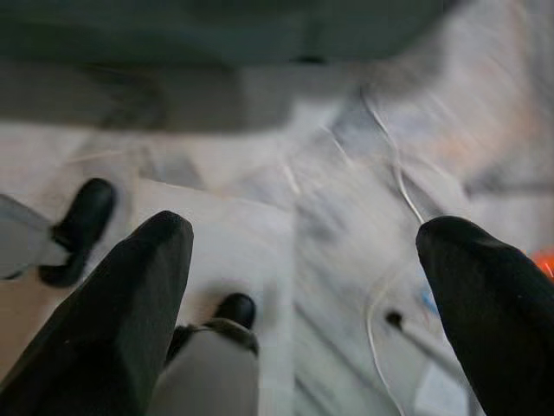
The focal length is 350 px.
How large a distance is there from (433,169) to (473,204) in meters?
0.111

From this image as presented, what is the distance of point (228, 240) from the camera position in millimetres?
656

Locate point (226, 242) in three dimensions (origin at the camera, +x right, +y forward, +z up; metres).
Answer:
(-0.095, 0.656, -0.069)

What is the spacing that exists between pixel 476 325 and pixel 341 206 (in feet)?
1.996

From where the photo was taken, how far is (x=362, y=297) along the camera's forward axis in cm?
67.5

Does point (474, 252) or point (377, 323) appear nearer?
point (474, 252)

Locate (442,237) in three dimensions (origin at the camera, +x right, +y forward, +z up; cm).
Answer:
(4.2, 9.0, -0.8)

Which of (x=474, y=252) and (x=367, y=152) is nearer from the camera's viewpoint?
(x=474, y=252)

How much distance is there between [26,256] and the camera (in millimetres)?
435

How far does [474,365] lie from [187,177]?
0.619 m

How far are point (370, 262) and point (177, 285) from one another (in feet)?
2.081

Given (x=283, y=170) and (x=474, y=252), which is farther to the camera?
(x=283, y=170)

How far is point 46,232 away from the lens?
1.548 ft

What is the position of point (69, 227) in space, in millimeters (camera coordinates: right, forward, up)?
(-350, 590, -37)

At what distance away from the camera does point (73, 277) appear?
0.598 metres

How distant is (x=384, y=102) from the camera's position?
691 millimetres

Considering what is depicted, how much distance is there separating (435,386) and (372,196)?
392mm

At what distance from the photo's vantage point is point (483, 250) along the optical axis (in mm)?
74

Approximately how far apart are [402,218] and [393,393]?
335mm

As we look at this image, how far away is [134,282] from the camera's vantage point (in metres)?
0.065

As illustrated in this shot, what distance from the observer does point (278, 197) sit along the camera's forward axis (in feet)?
2.188
